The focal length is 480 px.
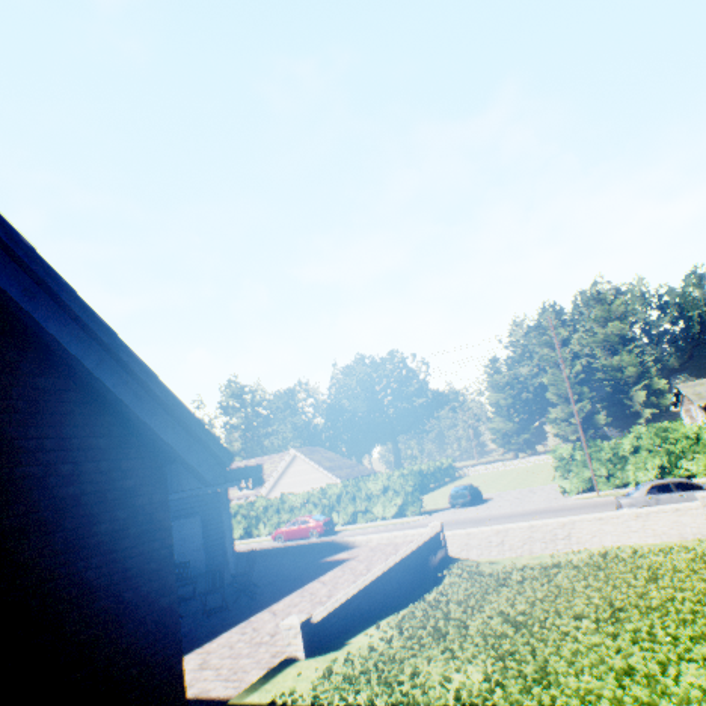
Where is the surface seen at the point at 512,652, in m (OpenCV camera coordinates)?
(2.42, 4.55, 7.26)

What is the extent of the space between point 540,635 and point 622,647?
1.31 metres

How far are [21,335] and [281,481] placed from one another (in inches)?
2060

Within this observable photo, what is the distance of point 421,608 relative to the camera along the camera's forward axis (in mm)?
11333

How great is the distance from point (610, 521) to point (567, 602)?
387 inches

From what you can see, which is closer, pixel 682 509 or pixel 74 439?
pixel 74 439

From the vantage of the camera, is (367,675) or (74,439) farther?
(367,675)

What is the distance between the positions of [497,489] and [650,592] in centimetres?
3917

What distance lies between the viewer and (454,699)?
6.20 m

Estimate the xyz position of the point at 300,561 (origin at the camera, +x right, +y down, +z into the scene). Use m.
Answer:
(-1.94, 7.77, 17.83)

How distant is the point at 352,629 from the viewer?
34.3 feet

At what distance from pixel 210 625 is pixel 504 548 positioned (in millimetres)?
12184

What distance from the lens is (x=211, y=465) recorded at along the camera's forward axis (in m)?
4.34

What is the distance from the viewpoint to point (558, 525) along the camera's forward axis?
724 inches

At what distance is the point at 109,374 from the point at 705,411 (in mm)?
50591

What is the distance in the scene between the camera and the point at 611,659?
656cm

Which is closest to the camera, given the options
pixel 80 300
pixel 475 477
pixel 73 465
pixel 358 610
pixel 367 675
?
pixel 80 300

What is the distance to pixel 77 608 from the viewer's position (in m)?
3.47

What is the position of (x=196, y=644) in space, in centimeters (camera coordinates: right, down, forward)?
(-331, 619, 1016)

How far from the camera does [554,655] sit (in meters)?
6.92

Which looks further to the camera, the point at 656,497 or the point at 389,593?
the point at 656,497

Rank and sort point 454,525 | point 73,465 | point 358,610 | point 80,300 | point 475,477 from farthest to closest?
point 475,477, point 454,525, point 358,610, point 73,465, point 80,300

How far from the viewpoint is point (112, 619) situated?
12.1 feet
